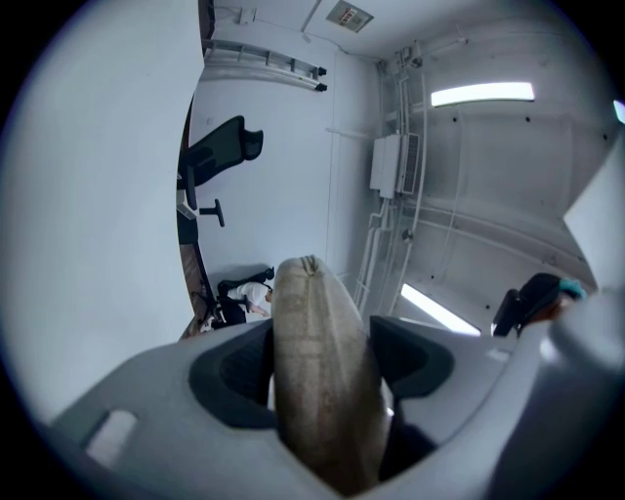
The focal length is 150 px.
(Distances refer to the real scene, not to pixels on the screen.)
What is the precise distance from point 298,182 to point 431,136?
2119 millimetres

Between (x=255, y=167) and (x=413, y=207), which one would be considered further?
(x=413, y=207)

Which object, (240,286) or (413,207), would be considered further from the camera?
(413,207)

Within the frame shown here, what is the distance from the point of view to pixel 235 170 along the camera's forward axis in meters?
1.528

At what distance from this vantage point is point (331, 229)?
2360 millimetres

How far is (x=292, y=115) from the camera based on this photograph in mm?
1527

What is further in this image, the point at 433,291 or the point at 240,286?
the point at 433,291

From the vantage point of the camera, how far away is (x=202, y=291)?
1.608 metres

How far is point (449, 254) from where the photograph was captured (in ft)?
5.761

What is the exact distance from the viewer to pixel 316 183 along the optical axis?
2.007 metres

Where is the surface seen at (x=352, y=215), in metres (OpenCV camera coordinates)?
(0.556, -0.537, 2.438)

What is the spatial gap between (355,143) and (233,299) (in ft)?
9.226

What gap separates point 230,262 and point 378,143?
9.139ft

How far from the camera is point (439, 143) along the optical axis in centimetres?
147.7

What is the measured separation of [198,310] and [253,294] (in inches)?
28.30

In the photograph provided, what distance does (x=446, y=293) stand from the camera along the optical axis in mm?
1808

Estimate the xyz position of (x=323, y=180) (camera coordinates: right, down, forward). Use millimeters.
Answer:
(63, -975, 2035)
